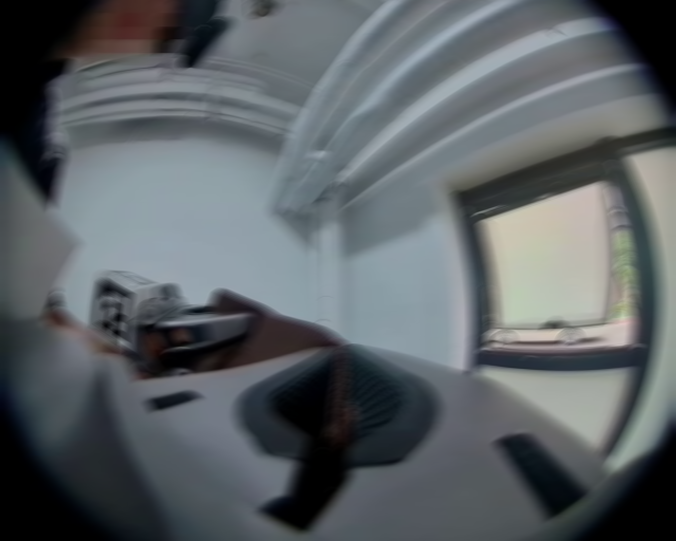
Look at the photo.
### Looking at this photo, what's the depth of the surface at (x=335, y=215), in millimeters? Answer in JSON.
{"answer_mm": 1043}

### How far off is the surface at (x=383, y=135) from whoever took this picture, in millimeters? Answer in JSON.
{"answer_mm": 662}

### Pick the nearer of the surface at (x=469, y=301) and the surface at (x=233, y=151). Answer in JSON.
{"answer": "surface at (x=469, y=301)"}

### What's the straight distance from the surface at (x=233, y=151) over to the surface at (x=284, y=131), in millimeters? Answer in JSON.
{"answer_mm": 528}

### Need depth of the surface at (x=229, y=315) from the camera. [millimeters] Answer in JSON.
{"answer_mm": 147}

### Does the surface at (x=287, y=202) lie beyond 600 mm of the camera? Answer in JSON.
{"answer": true}

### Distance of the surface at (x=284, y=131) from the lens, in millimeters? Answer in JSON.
{"answer_mm": 1163}

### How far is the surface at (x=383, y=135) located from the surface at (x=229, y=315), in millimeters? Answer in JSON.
{"answer_mm": 958}

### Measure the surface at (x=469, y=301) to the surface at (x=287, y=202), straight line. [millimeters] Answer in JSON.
{"answer_mm": 1549}

